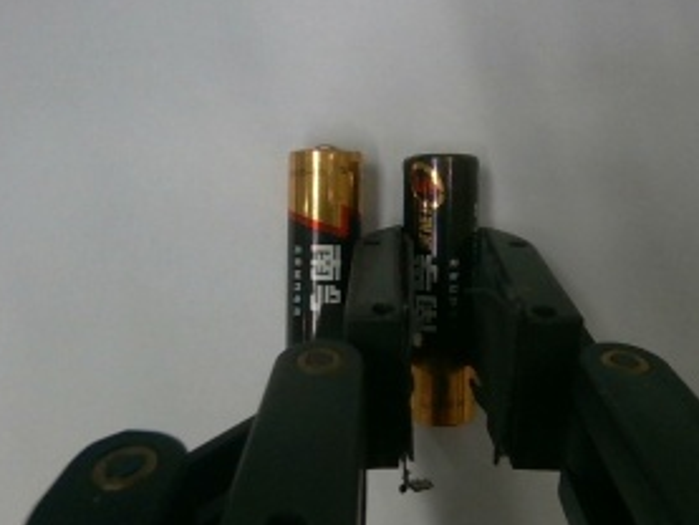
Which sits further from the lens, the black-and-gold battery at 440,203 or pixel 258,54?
My answer is pixel 258,54.

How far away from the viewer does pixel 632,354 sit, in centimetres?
About 6.7 centimetres.

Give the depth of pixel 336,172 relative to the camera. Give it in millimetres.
100 millimetres, roughly.

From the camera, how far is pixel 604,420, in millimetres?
Roughly 60 millimetres from the viewpoint.

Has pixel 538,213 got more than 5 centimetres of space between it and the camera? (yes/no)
yes

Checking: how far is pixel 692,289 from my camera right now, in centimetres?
Estimated at 10.5 centimetres.

